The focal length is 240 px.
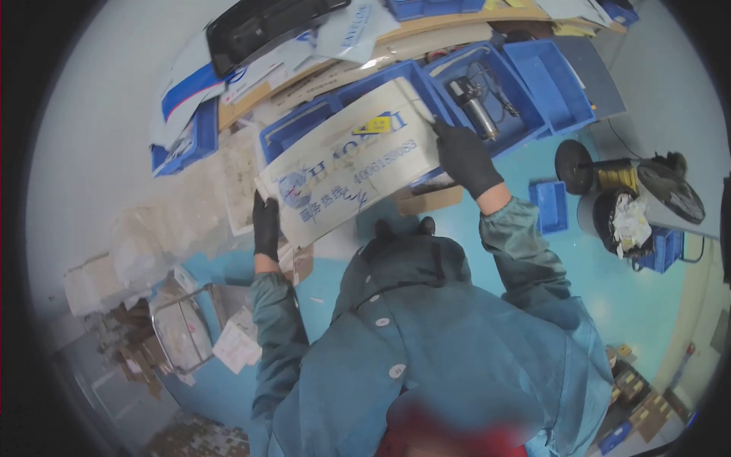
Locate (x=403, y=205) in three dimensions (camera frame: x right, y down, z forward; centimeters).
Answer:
(9.5, -12.6, 112.3)

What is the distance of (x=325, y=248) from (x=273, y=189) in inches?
40.76

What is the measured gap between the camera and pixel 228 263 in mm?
1558

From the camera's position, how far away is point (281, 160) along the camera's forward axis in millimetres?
439

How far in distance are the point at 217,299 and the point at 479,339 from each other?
6.293 ft

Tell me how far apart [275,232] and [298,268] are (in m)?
0.939

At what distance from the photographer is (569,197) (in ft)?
3.876

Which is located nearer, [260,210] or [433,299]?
[433,299]

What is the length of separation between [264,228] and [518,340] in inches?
18.28

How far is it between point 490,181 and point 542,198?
1.268 metres

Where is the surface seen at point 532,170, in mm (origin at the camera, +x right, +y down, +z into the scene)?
(915, -379, 1206)

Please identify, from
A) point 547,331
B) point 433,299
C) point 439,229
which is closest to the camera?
point 547,331

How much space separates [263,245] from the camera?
0.422 m

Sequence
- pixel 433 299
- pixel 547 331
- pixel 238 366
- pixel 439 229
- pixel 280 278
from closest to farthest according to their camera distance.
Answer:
1. pixel 547 331
2. pixel 433 299
3. pixel 280 278
4. pixel 238 366
5. pixel 439 229

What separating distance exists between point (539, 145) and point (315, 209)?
147.8 centimetres

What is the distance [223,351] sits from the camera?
821 millimetres

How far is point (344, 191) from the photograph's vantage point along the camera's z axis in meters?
0.445

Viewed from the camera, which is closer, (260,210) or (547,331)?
(547,331)

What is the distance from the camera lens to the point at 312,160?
1.430 feet

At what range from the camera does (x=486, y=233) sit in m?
0.326

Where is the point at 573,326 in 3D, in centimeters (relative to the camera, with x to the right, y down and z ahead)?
(20.6, 10.3, 17.6)

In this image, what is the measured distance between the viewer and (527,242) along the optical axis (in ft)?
0.974
